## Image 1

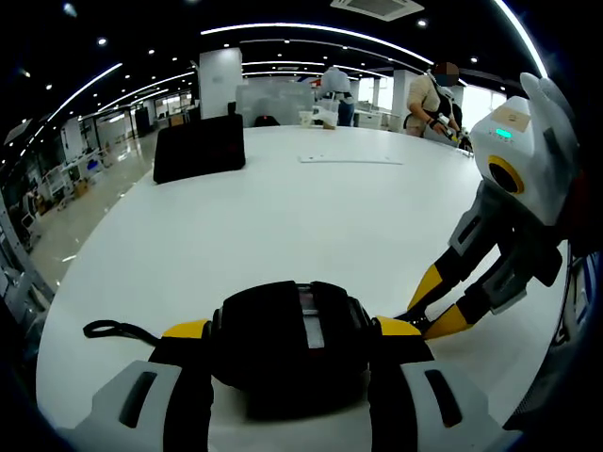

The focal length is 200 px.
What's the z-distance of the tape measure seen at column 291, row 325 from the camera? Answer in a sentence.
The camera sees the tape measure seen at column 291, row 325 at a depth of 0.068m.
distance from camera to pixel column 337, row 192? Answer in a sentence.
Pixel column 337, row 192 has a depth from the camera of 0.337m.
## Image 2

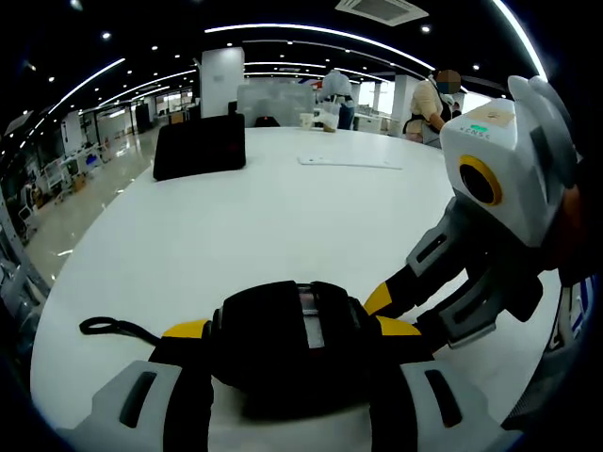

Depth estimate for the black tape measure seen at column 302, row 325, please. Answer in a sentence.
From the lens, the black tape measure seen at column 302, row 325 is about 0.073m away.
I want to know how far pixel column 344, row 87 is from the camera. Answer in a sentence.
From the look of it, pixel column 344, row 87 is 2.010m from the camera.
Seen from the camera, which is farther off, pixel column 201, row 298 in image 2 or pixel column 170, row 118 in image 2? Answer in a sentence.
Of pixel column 201, row 298 in image 2 and pixel column 170, row 118 in image 2, the one farther from the camera is pixel column 170, row 118 in image 2.
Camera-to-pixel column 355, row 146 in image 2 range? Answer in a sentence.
The scene depth at pixel column 355, row 146 in image 2 is 0.670m.
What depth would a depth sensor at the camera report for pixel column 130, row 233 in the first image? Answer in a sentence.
The z-distance from the camera to pixel column 130, row 233 in the first image is 0.238m.
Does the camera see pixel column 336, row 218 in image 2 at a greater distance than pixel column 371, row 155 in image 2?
no
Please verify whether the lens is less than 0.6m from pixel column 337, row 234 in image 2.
yes
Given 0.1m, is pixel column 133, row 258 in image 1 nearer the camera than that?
no
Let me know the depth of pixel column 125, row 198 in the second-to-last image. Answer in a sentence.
Looking through the camera, pixel column 125, row 198 in the second-to-last image is about 0.336m away.
